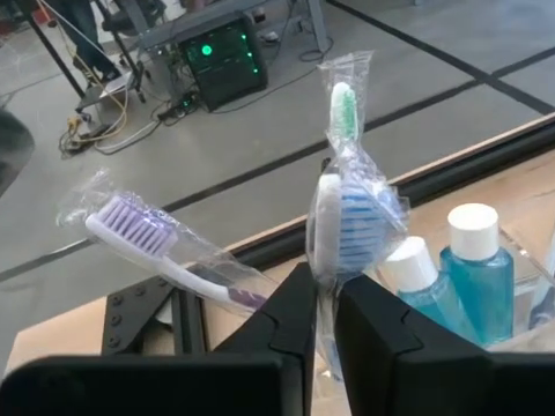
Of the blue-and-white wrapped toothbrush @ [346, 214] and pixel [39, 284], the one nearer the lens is the blue-and-white wrapped toothbrush @ [346, 214].
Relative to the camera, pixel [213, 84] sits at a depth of 2.80 m.
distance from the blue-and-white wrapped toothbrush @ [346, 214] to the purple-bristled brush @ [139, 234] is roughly 0.09 m
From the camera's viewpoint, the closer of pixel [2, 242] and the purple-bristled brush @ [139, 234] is the purple-bristled brush @ [139, 234].
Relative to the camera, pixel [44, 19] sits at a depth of 3.15 m.
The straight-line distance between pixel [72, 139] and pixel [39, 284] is 1.67 m.
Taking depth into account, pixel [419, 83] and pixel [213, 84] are 1.45 m apart.
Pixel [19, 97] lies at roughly 4.53 m from the camera.
